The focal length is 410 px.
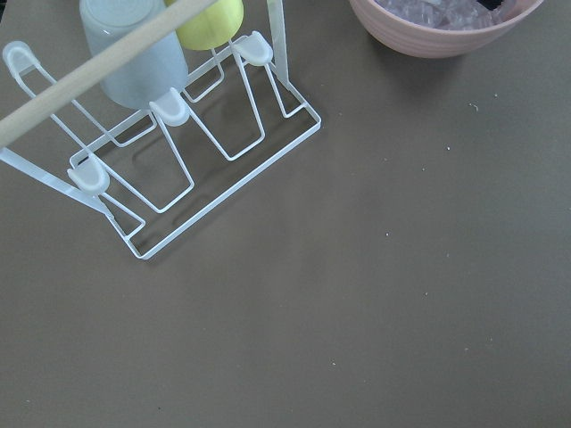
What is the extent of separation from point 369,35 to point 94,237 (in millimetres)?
360

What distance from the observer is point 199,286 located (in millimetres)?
400

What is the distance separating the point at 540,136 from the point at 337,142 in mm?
205

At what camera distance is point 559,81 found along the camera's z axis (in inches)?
17.05

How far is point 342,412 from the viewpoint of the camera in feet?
1.218

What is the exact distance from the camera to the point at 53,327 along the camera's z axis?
0.397 meters

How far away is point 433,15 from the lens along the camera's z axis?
395 millimetres

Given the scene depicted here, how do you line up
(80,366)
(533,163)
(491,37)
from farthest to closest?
(533,163) → (80,366) → (491,37)

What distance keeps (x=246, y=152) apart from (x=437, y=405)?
0.299 metres

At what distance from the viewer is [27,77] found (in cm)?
45.7

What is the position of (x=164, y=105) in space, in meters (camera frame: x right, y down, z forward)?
(-0.078, -0.071, 0.267)

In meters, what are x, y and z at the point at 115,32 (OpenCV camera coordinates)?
(-0.119, -0.128, 0.289)

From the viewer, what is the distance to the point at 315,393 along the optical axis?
1.232 feet

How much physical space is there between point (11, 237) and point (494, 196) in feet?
1.591

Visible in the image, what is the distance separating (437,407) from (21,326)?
396 mm

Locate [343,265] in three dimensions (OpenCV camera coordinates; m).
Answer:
(0.055, 0.047, 0.400)

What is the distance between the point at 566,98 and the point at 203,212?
1.287 feet

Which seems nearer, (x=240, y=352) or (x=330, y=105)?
(x=240, y=352)

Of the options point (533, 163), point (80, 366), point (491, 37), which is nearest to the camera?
point (491, 37)

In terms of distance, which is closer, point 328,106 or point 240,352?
point 240,352

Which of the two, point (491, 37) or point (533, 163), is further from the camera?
point (533, 163)

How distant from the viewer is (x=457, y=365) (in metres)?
0.376

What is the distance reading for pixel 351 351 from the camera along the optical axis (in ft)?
1.253
